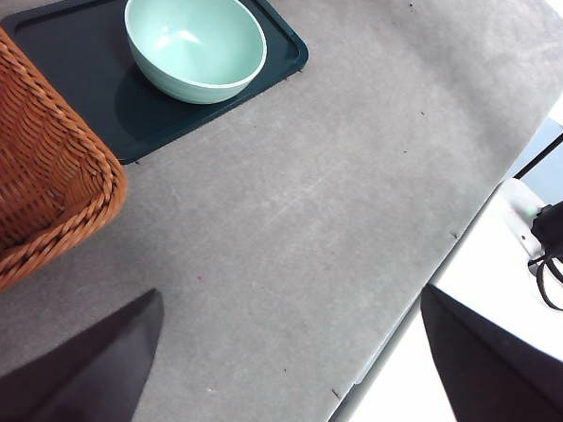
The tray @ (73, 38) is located thirty-seven centimetres from the end effector's fingertips.
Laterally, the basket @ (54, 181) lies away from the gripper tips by seventeen centimetres left.
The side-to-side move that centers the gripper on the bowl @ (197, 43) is ten centimetres left.
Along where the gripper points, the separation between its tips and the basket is nineteen centimetres.
